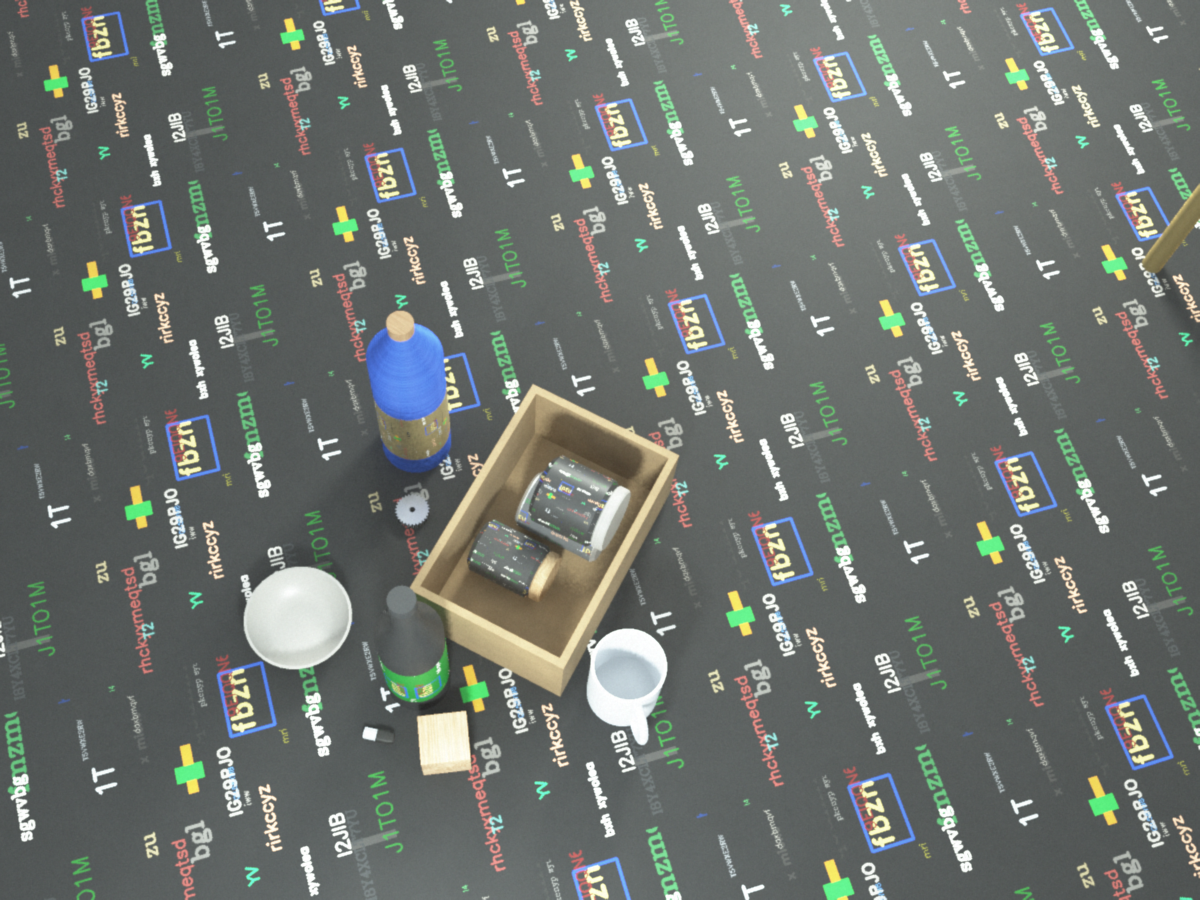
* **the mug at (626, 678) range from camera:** 1.75m
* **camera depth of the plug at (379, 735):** 1.70m
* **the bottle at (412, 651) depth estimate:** 1.54m
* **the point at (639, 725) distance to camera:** 1.64m
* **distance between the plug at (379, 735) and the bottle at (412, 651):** 0.21m
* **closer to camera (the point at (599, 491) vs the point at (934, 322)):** the point at (599, 491)
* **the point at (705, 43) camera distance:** 2.16m
